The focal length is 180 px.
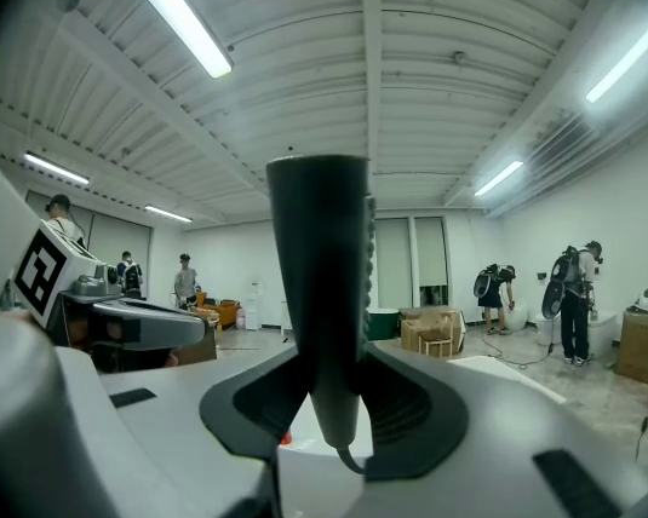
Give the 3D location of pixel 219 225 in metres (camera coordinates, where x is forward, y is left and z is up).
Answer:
(4.872, 2.998, 0.934)

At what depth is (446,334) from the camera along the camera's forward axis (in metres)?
2.07

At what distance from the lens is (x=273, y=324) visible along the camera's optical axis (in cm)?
422.9

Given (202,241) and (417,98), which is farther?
(202,241)

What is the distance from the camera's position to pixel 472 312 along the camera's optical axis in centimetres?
328.1

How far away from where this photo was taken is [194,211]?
12.293 ft

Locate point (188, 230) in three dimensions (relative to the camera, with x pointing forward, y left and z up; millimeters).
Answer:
(5106, 4314, 867)

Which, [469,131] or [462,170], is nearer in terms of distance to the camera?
[469,131]

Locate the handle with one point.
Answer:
(320, 264)

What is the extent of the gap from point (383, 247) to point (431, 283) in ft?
4.63

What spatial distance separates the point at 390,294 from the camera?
388.9cm

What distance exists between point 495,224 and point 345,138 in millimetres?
4168

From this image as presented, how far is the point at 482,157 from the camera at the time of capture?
186.8 cm

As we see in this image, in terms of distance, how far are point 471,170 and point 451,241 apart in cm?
181.7

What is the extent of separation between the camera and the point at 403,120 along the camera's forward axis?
163.5 centimetres

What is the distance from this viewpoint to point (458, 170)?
242.3 centimetres

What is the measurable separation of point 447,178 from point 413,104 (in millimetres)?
1867

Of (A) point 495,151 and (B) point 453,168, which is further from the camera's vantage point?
(B) point 453,168
